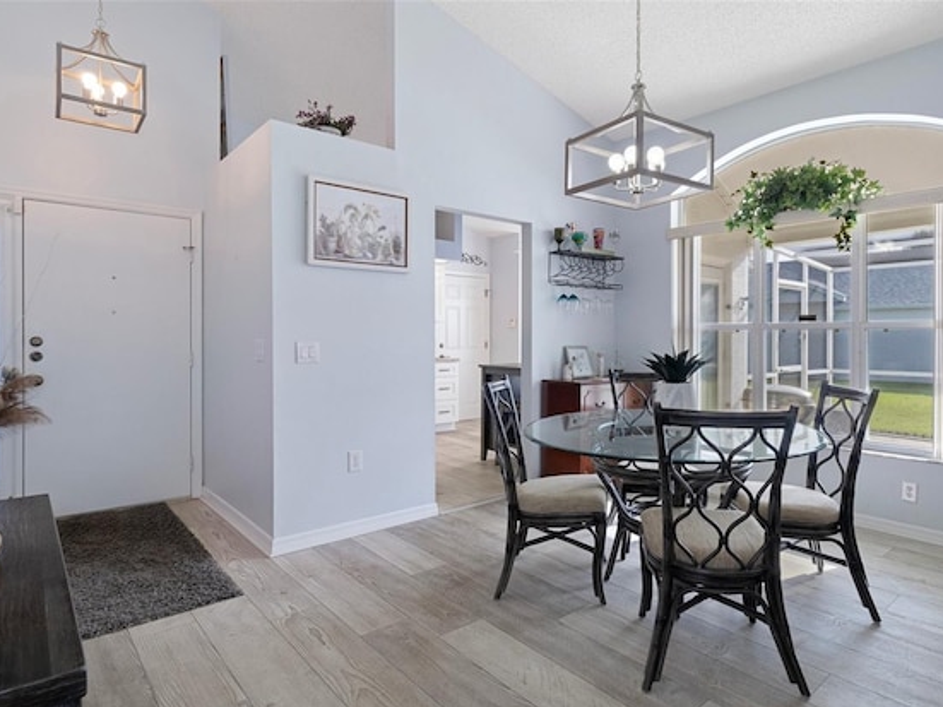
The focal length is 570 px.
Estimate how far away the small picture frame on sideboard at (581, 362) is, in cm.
466.8
